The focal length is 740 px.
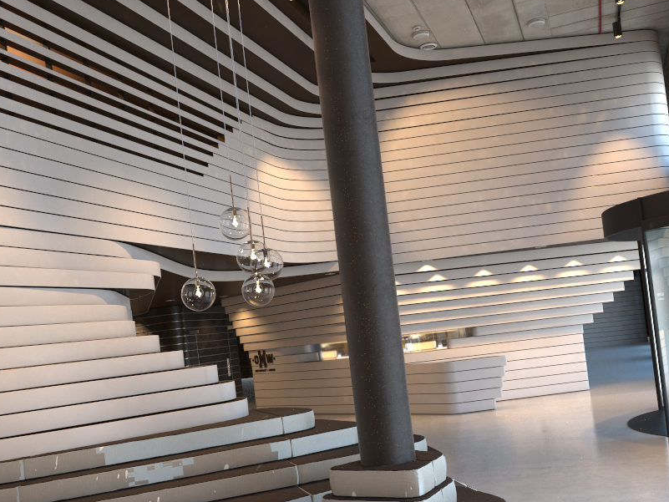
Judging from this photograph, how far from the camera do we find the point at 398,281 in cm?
1317

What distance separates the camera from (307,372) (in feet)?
49.8

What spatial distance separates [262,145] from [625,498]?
810cm

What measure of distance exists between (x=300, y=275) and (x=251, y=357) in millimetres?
4243

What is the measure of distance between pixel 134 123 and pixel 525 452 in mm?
5958

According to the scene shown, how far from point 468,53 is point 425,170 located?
2.04 m

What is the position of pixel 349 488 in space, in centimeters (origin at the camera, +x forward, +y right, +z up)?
(470, 10, -155)

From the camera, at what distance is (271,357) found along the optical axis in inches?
630

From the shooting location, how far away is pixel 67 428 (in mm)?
6142

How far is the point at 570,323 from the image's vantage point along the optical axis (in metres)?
13.9

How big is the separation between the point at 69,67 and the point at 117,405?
12.2ft

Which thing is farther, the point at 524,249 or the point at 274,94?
the point at 524,249

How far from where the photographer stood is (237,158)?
1117cm

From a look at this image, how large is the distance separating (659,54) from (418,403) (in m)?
7.30

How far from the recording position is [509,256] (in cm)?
1317

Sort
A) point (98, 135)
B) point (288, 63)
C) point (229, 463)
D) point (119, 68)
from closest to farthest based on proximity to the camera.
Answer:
point (229, 463), point (98, 135), point (119, 68), point (288, 63)

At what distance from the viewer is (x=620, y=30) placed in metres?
12.0

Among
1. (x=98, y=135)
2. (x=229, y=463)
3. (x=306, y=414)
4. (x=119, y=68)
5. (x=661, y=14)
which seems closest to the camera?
(x=229, y=463)

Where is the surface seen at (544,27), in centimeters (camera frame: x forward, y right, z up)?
(1218, 339, 359)

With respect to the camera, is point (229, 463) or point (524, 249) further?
point (524, 249)

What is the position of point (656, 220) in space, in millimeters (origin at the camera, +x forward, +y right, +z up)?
(8348, 3650, 337)

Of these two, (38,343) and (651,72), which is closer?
(38,343)

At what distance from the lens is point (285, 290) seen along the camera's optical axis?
15.2 meters
